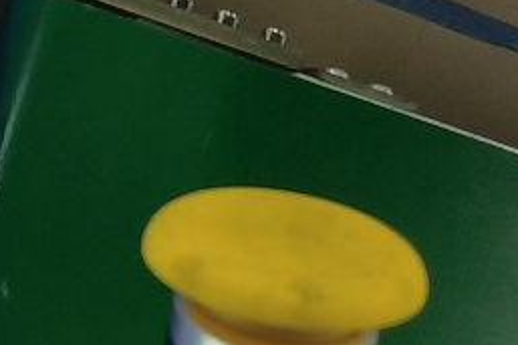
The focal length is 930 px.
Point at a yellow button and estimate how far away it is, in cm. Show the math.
Location: (301, 269)
Opposite edges: (141, 246), (426, 290)
Size in pixels = √((426 − 141)² + (290 − 246)²) = 288 px
True size ≈ 4.4 cm
Distance = focal length × true size ÷ size in pixels = 930 × 4.4 ÷ 288 = 14.2 cm
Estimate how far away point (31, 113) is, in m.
0.241
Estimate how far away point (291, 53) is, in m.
0.257
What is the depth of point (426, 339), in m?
0.275
